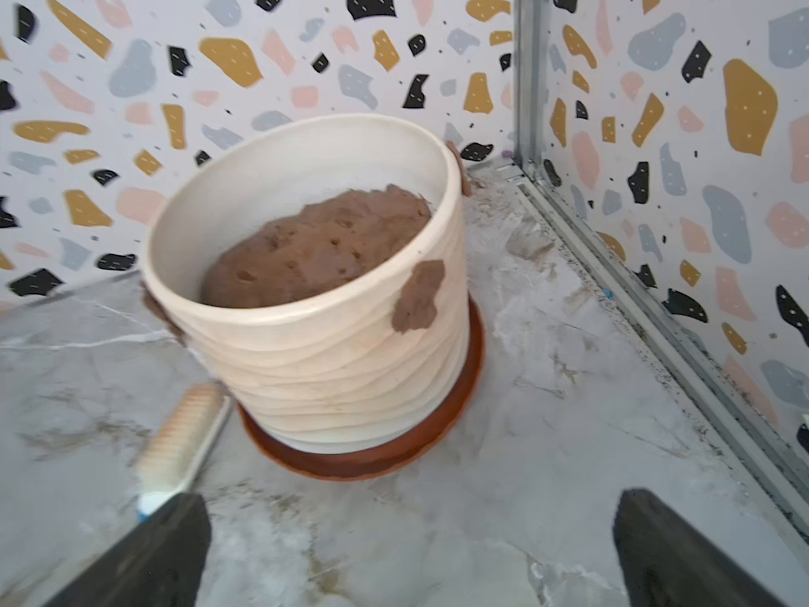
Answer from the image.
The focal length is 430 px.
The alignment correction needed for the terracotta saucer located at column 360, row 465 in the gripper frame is 39 millimetres left and 164 millimetres down.
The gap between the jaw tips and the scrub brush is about 297 millimetres.
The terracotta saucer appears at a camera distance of 302 millimetres.
